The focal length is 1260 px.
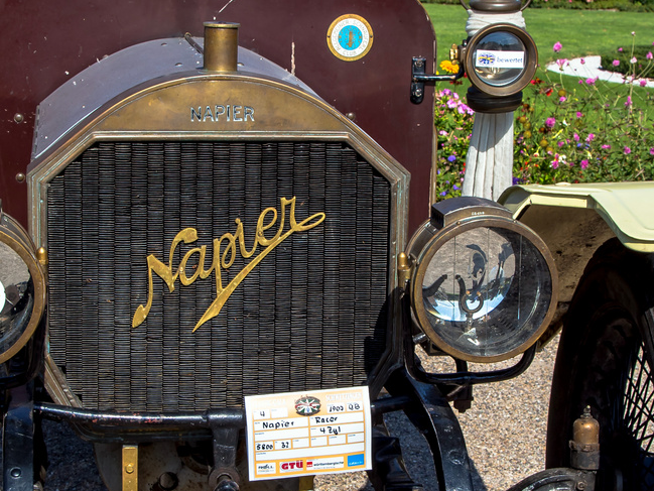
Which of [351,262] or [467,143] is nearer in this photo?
[351,262]

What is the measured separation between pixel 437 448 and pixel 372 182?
57cm

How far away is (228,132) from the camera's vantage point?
2.53 m

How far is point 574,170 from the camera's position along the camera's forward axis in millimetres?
6301

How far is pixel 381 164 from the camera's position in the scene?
103 inches

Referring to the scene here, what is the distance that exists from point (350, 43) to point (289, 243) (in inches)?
41.5

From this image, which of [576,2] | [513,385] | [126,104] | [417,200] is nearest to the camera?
[126,104]

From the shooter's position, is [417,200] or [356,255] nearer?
[356,255]

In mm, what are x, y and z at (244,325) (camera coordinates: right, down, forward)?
(-175, 169, 2664)

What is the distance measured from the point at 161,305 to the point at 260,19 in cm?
112

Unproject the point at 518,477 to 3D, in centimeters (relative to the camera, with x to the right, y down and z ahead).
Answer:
(64, 77, 417)

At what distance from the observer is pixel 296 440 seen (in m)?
2.56

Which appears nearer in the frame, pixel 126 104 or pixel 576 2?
pixel 126 104

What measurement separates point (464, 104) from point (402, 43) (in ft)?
9.78

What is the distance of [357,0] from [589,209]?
1.00 metres

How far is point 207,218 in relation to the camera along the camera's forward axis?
8.46 ft

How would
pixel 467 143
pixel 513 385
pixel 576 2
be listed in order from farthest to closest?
pixel 576 2, pixel 467 143, pixel 513 385

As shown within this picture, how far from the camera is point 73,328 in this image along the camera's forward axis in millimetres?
2625

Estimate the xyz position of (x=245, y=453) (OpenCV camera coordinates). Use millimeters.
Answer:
(-178, 453, 2743)

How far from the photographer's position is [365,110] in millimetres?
3580

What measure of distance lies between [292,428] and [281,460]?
0.22ft

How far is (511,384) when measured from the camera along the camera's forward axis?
506 centimetres

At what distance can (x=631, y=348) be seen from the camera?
285 cm
